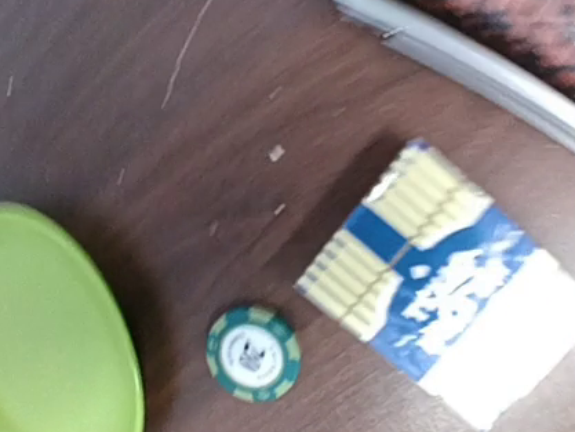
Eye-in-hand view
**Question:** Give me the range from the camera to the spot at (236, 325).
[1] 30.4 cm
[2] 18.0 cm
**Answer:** [2]

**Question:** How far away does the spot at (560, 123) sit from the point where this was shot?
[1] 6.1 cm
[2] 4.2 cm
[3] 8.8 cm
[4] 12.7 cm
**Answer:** [4]

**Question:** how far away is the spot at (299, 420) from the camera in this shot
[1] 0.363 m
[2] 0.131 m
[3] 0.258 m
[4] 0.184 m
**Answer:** [4]

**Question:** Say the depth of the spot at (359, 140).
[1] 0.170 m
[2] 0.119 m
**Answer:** [1]

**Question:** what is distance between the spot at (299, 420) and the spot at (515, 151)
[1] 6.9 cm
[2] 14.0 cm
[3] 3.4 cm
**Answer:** [2]

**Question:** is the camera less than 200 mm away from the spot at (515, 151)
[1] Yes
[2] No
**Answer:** [1]

